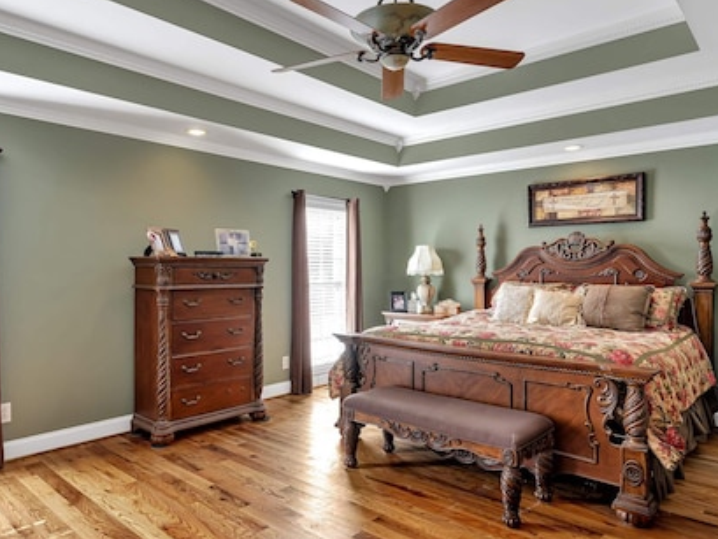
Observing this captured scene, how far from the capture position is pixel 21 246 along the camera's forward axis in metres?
3.48

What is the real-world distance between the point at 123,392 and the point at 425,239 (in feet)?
12.0

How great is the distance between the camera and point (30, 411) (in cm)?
353

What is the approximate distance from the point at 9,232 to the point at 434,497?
319 cm

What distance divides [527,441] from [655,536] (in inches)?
27.8

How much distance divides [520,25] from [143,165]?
117 inches

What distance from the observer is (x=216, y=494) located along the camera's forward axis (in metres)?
3.01

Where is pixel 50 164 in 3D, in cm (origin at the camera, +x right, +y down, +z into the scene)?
(-219, -74, 361)

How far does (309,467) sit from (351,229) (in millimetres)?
3098

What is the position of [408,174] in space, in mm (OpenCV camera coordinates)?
(552, -1102, 6256)

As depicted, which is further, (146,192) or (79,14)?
(146,192)

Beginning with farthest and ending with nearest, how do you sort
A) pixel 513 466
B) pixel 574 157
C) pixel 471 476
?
1. pixel 574 157
2. pixel 471 476
3. pixel 513 466

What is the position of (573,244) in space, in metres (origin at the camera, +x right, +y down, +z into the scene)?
(1.98, -0.23, 5.16)

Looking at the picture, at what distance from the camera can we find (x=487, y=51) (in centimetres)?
268

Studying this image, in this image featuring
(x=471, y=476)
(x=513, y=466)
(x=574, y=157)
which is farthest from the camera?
(x=574, y=157)

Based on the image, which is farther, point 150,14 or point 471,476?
point 471,476

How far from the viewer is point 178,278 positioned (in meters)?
3.92

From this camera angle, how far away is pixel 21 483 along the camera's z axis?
3070 millimetres

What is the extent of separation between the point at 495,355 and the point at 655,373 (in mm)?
845

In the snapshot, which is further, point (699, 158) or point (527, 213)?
point (527, 213)

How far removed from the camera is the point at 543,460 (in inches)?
119

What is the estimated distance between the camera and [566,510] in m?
2.95

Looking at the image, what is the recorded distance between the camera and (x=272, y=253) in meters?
5.18
